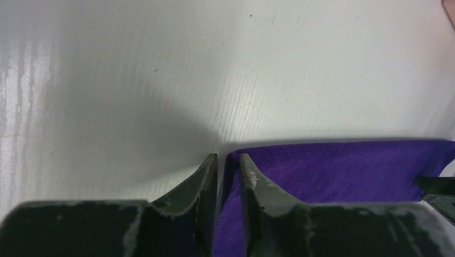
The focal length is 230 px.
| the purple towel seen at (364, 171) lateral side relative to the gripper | right |
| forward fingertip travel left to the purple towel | 6 cm |
